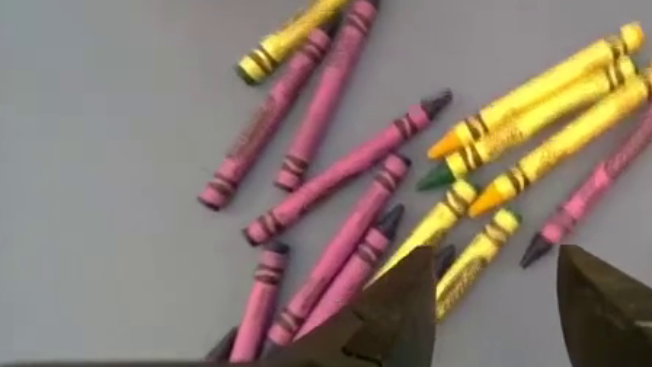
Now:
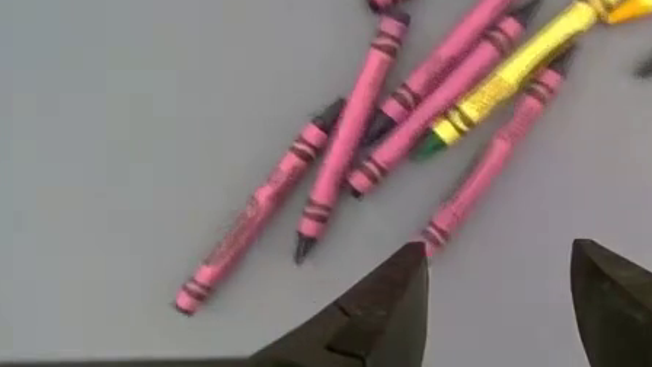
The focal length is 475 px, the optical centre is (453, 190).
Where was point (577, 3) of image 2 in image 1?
[439, 204]
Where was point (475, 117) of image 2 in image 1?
hidden
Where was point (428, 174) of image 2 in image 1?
out of view
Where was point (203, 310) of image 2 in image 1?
out of view
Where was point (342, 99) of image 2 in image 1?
[235, 330]
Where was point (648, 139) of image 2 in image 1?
[538, 320]
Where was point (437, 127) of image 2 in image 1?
hidden
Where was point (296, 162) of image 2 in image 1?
out of view
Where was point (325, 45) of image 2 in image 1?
[217, 284]
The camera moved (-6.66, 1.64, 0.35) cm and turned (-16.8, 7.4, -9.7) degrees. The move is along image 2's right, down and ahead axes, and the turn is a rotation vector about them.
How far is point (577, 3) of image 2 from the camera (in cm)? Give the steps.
Same point in image 1: (439, 204)
Lens distortion: small
Without the rotation = (439, 204) rotated by (16.8, -7.4, 9.7) degrees = (385, 53)
Shift in x = 385 - 577 = -192 px
Pixels from centre = 385 - 453 = -68 px
Depth = (focal length · move right - pixels from centre · move ahead) / shift = (475 · (-6.66) - (-68) · 0.35) / (-192) = (-3163.5 - (-23.8)) / (-192) = -3139.7 / (-192) = 16.4 cm
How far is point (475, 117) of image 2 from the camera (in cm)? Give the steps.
Same point in image 1: hidden, so can't triangulate
Estimated depth ≈ 15.9 cm
